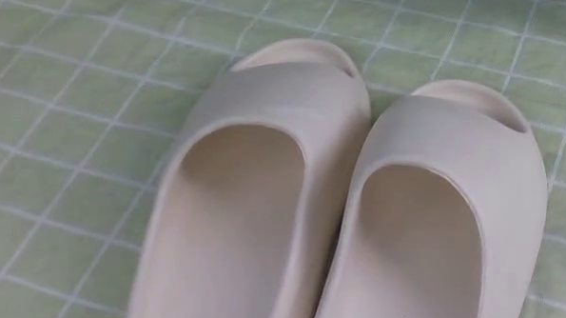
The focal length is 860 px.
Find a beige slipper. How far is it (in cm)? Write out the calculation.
Position in the image: (415, 236)
Edges: (338, 239), (525, 295)
Size in the image = sqrt((525 - 338)**2 + (295 - 239)**2) = 195 px
Real size ~ 10.4 cm
Distance = focal length * real size / size in the image = 860 * 10.4 / 195 = 45.9 cm
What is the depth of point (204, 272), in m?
0.489
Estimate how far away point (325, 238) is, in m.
0.475
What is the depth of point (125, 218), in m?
0.534
